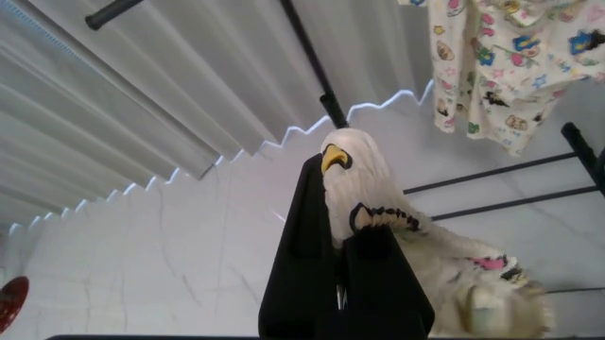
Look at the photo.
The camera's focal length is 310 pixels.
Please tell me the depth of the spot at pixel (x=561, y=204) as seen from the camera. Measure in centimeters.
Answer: 105.0 cm
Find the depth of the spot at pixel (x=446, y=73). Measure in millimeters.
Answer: 750 mm
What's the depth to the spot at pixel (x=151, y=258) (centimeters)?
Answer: 169.8 cm
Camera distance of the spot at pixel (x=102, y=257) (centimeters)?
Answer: 185.7 cm
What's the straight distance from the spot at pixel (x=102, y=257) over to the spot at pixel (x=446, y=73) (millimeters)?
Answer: 2072 mm
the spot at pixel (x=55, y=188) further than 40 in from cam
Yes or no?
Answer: yes
